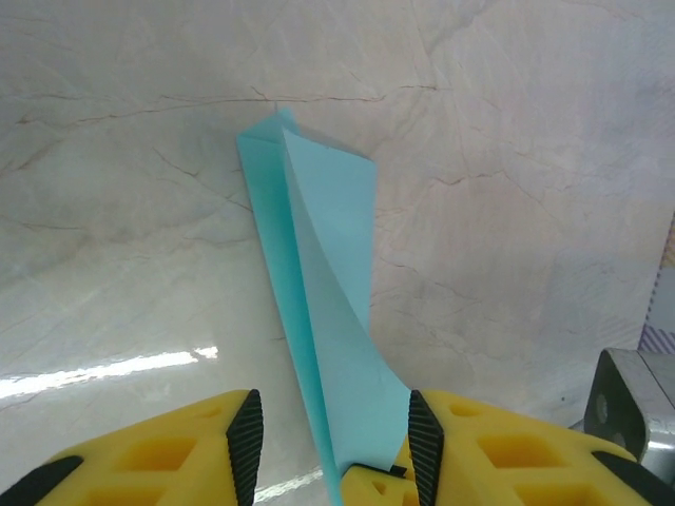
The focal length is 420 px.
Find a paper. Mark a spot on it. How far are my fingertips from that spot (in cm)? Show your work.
Where the fingertips would meet: pixel (335, 411), depth ≈ 9.3 cm
Paper: pixel (310, 189), depth ≈ 17.3 cm
Ahead = object depth − fingertip depth = 17.3 − 9.3 = 8.0 cm
Right of the fingertips ≈ -1.0 cm
Down from the fingertips ≈ -6.2 cm
Straight-line distance = √(ahead² + right² + down²) = √(8.0² + (-1.0)² + (-6.2)²) = 10.2 cm
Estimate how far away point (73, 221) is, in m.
0.125
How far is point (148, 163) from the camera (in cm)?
13.5
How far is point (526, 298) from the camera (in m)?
0.318
